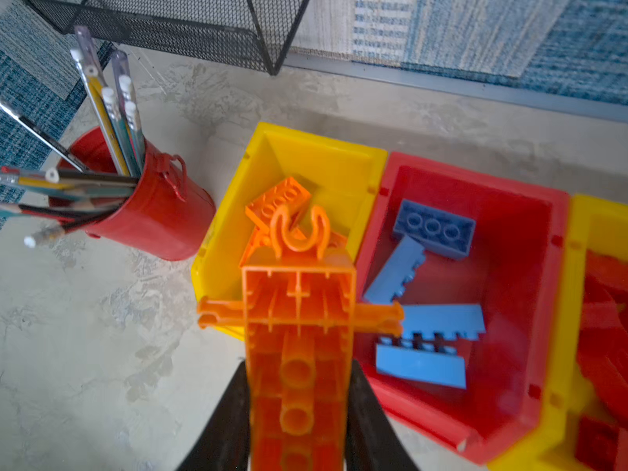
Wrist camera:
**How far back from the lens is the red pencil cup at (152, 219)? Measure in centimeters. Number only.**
22.2

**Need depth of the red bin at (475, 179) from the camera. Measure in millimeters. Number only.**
200

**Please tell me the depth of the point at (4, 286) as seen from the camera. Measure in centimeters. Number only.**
32.4

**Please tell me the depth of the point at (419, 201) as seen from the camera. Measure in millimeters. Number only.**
248

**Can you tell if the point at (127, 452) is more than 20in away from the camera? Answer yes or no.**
No

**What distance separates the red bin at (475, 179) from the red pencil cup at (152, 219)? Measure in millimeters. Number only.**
259

